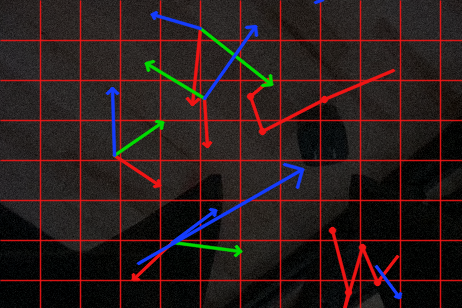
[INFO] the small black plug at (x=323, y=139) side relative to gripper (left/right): right
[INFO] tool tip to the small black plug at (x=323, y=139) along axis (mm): 91
